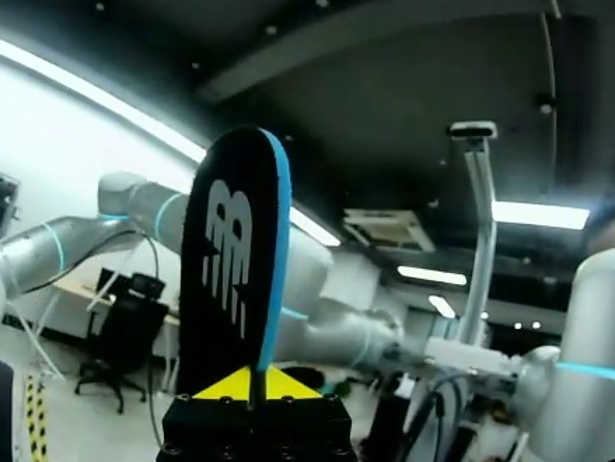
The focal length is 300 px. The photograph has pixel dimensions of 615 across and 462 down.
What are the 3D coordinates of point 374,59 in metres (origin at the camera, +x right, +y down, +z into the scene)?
(0.608, -1.433, 2.140)

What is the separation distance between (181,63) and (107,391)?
3.34 metres

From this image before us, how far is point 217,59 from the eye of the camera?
2530 mm

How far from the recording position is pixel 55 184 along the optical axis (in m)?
2.03

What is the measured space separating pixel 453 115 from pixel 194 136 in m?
2.55

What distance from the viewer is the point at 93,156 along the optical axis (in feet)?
7.67

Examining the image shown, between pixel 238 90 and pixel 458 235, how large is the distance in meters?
3.29

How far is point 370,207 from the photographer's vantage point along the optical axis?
3.81 meters

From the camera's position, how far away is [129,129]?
8.699 feet

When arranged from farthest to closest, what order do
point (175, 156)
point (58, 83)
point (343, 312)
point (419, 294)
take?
point (419, 294), point (175, 156), point (58, 83), point (343, 312)

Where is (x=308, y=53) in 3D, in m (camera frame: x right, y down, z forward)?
(0.056, -1.292, 1.884)

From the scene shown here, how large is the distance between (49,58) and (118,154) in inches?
52.68

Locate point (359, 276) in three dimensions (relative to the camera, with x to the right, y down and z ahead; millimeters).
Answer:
(920, 784, 5108)

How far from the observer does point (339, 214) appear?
431.5 centimetres

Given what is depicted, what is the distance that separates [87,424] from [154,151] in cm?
276.9

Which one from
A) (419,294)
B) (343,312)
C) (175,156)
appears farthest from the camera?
(419,294)

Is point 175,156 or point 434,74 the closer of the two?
point 434,74

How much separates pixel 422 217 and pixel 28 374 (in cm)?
439.3

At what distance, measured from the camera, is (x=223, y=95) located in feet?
8.66

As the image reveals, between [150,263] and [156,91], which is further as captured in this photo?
[150,263]

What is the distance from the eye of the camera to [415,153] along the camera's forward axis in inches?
118.72

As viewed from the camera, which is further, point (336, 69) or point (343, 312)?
point (336, 69)

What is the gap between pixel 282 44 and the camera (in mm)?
1854
